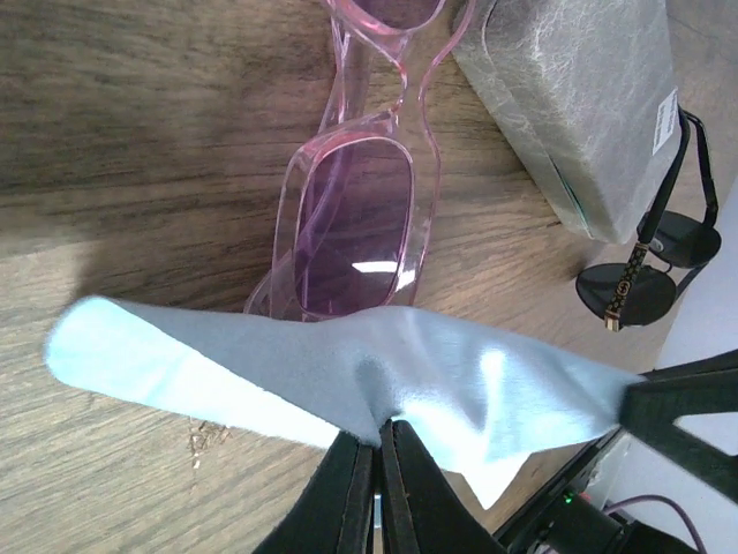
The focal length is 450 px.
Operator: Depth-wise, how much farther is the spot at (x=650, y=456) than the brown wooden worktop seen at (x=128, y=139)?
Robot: With the brown wooden worktop seen at (x=128, y=139) set to zero depth, the spot at (x=650, y=456) sits at 23.4 inches.
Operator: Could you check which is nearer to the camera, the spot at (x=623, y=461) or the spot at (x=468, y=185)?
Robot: Looking at the spot at (x=623, y=461) and the spot at (x=468, y=185), what sits nearer the lens is the spot at (x=468, y=185).
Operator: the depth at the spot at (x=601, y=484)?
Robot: The range from the camera to the spot at (x=601, y=484) is 25.3 inches.
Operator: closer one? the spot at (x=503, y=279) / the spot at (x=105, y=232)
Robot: In the depth comparison of the spot at (x=503, y=279) and the spot at (x=105, y=232), the closer one is the spot at (x=105, y=232).
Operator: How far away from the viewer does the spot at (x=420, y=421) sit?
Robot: The spot at (x=420, y=421) sits 4.6 inches from the camera.
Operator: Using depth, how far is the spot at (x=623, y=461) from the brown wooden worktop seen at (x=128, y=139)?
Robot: The distance from the spot at (x=623, y=461) to the brown wooden worktop seen at (x=128, y=139) is 32.6 inches.
